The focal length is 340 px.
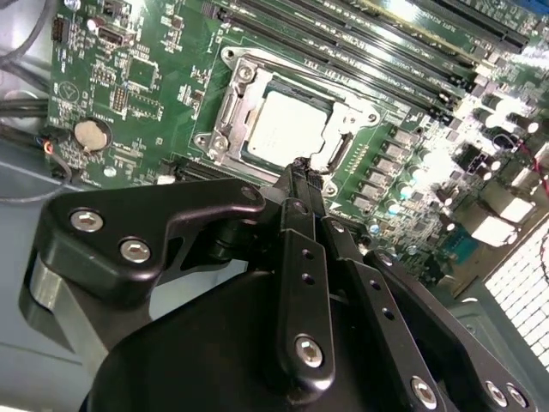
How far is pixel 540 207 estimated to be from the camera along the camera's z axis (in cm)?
20.8

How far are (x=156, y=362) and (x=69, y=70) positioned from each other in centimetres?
20.6

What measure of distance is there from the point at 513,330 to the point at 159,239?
219 mm

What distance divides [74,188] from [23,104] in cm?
6.2

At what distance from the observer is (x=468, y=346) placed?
89 millimetres

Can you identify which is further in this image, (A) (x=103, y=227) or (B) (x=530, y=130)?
(B) (x=530, y=130)

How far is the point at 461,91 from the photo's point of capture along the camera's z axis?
0.626ft

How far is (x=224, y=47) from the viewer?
7.55 inches

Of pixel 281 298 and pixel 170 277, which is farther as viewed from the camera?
pixel 170 277

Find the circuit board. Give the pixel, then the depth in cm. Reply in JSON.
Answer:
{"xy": [146, 76], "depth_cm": 20.2}

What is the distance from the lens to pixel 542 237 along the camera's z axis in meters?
0.202

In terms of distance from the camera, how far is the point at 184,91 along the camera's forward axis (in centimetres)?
20.6

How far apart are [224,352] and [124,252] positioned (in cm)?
2.8

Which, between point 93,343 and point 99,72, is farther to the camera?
point 99,72

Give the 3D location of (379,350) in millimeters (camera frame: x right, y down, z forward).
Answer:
(23, 32, 73)

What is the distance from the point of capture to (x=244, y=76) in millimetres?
194

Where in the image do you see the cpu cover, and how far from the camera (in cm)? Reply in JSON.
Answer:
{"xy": [353, 110], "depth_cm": 20.3}

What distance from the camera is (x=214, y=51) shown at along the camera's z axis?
194 mm

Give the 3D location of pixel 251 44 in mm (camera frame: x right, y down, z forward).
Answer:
(-12, -91, 191)
